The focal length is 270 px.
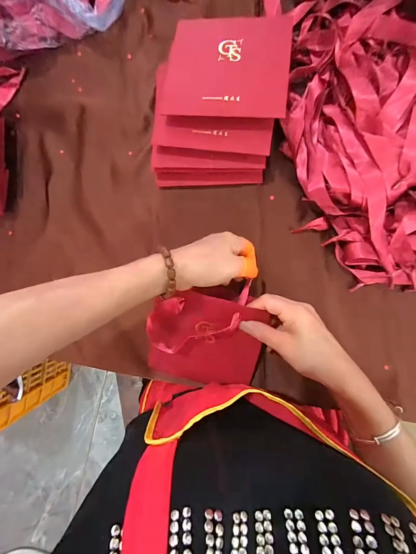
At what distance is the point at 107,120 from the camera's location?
0.380 m

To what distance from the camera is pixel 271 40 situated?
1.025ft

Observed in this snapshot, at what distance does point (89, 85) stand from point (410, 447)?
58.9 cm

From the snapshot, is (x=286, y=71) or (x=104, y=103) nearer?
(x=286, y=71)

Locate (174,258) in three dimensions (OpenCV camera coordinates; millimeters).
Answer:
(-30, -16, 242)

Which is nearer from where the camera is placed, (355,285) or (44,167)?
(355,285)

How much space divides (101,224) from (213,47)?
0.256 m

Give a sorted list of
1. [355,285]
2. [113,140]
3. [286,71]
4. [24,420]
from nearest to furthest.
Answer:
[286,71]
[355,285]
[113,140]
[24,420]

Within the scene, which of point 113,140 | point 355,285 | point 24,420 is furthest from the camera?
point 24,420

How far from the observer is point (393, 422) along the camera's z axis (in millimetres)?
268

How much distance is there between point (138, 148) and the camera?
14.83 inches

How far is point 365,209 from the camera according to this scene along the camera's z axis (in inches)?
11.64

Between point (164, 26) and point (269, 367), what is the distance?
482 millimetres

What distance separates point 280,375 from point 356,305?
13.3 cm

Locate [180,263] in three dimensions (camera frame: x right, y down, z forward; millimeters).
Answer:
(-25, -12, 245)

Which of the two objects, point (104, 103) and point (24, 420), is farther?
point (24, 420)

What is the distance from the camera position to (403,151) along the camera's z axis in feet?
0.910

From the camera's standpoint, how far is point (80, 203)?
15.15 inches

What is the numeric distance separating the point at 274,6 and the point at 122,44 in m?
0.207

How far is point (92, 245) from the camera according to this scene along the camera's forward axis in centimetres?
37.3

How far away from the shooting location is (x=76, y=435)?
3.260 feet

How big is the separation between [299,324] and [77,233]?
31.3 centimetres

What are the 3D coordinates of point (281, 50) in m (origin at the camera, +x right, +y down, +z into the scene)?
(0.083, -0.257, 0.308)
